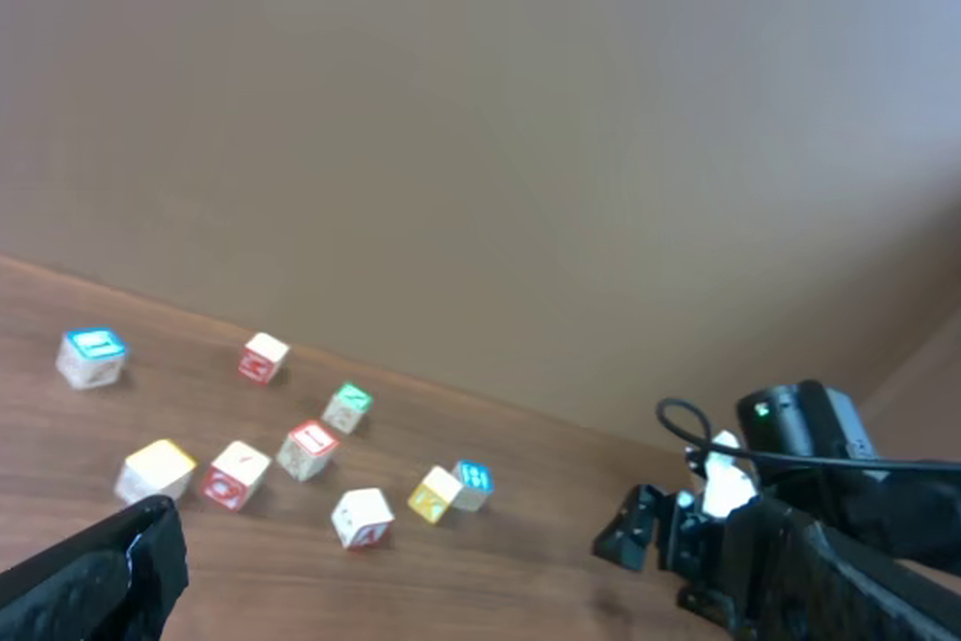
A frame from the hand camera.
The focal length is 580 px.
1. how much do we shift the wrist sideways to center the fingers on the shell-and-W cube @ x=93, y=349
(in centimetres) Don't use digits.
Left by twenty-seven centimetres
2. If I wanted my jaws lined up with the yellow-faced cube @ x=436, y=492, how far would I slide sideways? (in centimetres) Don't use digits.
Left by three centimetres
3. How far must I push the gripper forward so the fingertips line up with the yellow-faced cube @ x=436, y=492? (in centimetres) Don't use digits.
Thirty-one centimetres
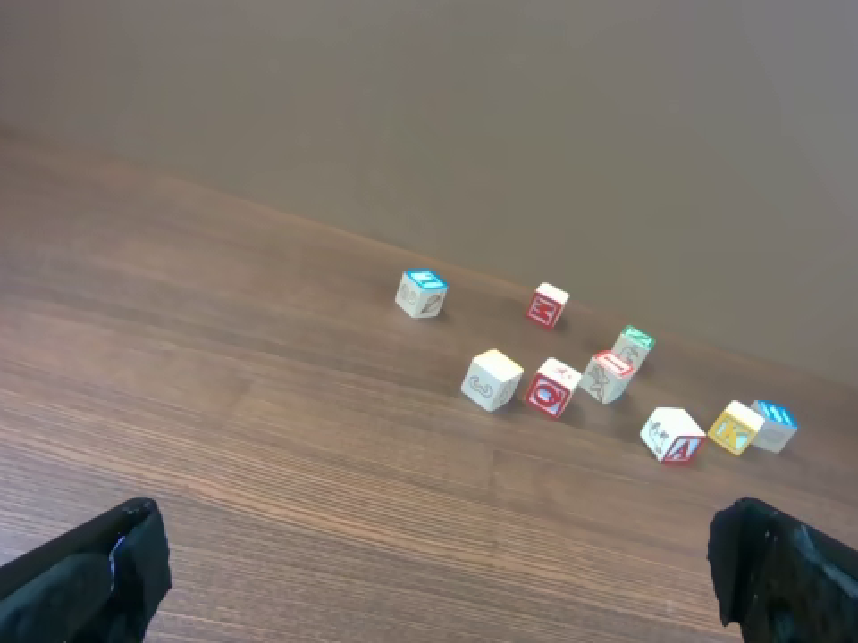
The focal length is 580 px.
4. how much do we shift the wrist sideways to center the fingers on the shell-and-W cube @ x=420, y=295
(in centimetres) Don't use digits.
Left by three centimetres
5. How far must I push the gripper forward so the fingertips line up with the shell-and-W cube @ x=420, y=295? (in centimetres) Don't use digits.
Thirty-nine centimetres
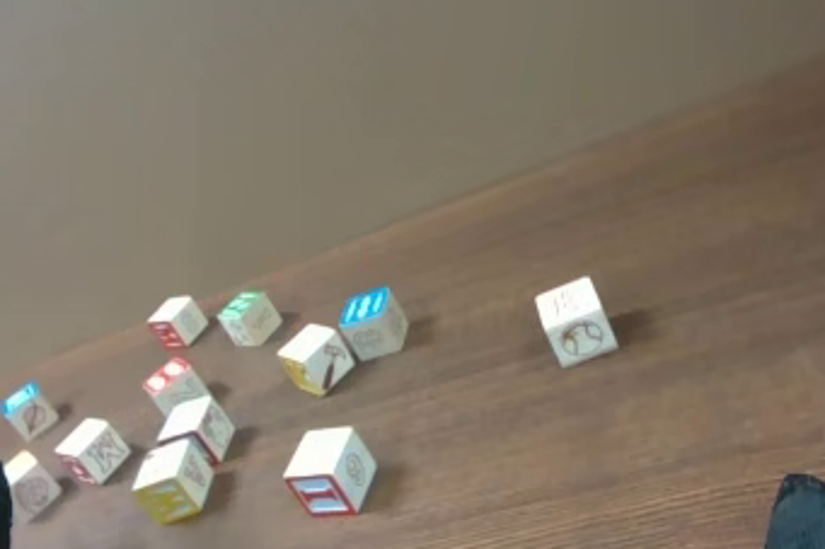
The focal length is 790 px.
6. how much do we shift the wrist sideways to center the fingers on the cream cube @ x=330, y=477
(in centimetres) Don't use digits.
Left by three centimetres
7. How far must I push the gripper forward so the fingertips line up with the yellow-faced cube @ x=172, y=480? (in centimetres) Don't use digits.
Twenty-five centimetres
